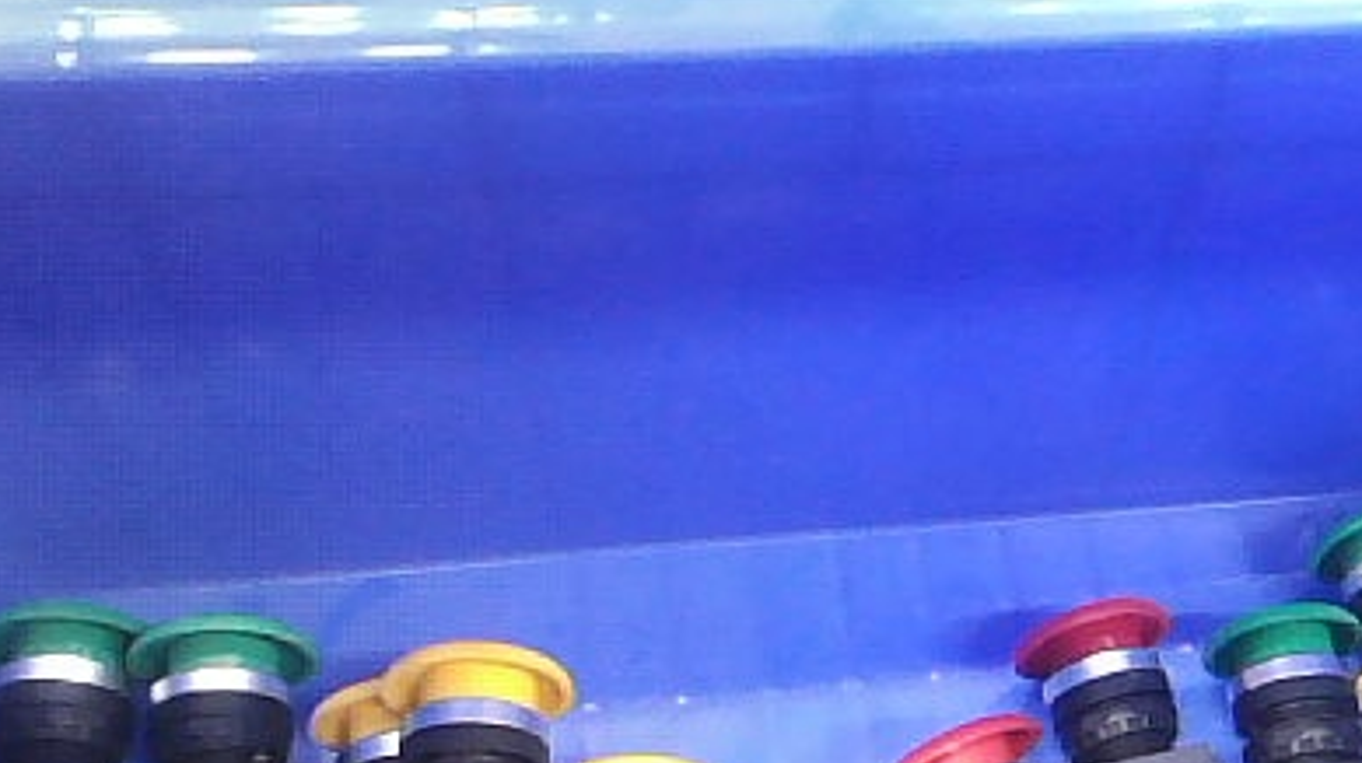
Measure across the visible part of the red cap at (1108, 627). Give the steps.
Actual size ≈ 3.6 cm
Edges: (1016, 654), (1167, 611)
Size in the image = √((1167 - 1016)² + (654 - 611)²) = 157 px
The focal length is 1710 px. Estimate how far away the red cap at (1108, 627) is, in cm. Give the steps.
Depth = focal length · actual size / size in the image = 1710 · 3.6 / 157 = 39.2 cm
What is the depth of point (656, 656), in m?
0.416
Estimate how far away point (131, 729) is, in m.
0.370
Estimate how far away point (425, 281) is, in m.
0.336
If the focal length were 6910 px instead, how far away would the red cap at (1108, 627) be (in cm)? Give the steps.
Depth = focal length · actual size / size in the image = 6910 · 3.6 / 157 = 158.4 cm
